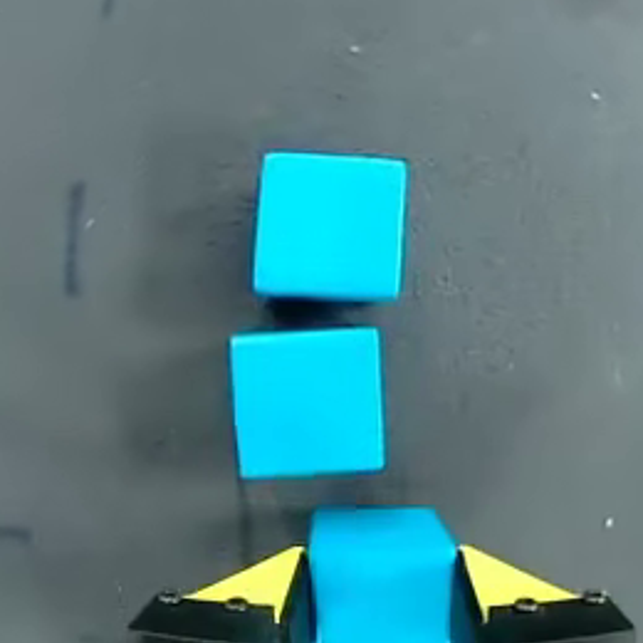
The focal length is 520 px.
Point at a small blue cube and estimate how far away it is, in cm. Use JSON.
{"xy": [332, 211], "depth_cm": 10.5}
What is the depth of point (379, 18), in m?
0.132
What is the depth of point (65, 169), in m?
0.122
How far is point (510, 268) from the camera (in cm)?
14.1
